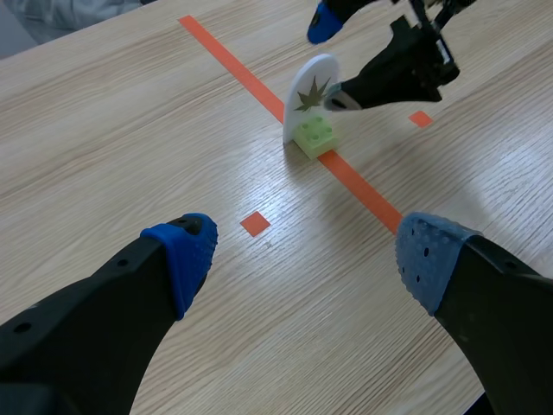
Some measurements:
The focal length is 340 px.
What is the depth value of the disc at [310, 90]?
About 11.6 inches.
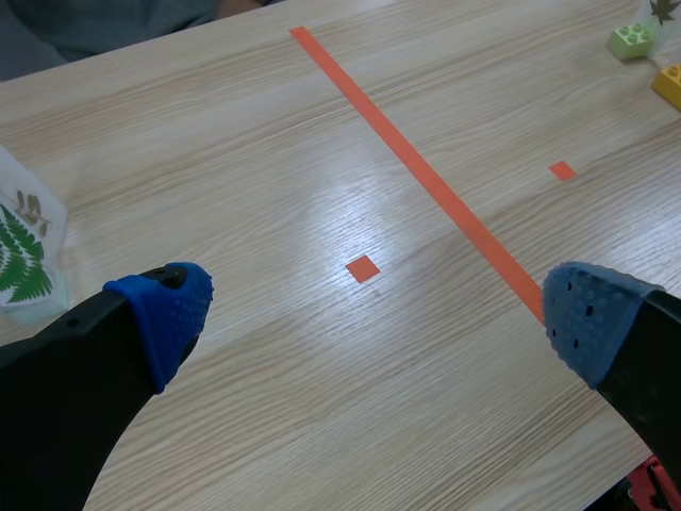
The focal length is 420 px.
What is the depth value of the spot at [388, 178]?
About 14.5 inches.
